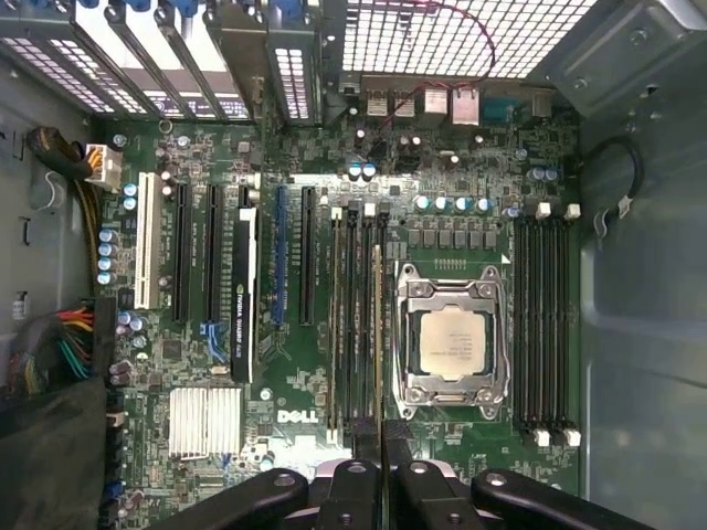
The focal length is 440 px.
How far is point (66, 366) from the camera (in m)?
0.248
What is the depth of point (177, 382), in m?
0.283
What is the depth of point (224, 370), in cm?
28.3
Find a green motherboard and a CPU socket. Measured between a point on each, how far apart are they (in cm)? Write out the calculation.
Green motherboard: pixel (359, 203), depth ≈ 28.2 cm
CPU socket: pixel (450, 348), depth ≈ 28.6 cm
Difference in the image plane ≈ 11.1 cm
Depth difference = 28.6 - 28.2 = 0.4 cm
Straight-line distance = √(difference in the image plane² + depth difference²) = √(11.1² + 0.4²) = 11.1 cm
